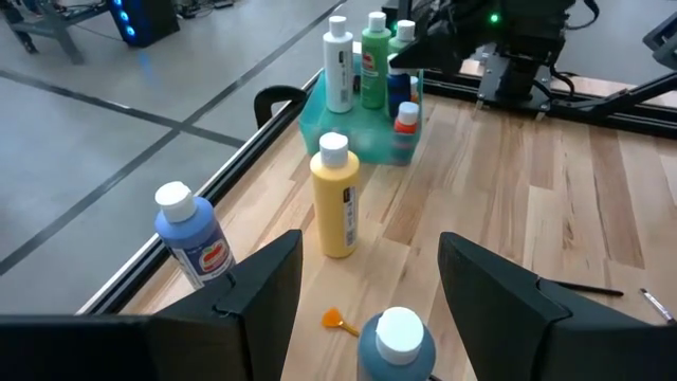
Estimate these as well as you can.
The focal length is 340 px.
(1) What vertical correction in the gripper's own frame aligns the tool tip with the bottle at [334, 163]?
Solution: 0.029 metres down
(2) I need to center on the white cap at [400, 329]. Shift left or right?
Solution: Right
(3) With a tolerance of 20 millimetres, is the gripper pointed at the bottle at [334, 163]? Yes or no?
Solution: No
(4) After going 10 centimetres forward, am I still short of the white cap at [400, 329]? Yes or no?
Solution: No
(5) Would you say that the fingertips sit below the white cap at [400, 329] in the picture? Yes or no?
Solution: No
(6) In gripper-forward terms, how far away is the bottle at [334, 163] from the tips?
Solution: Approximately 0.219 metres
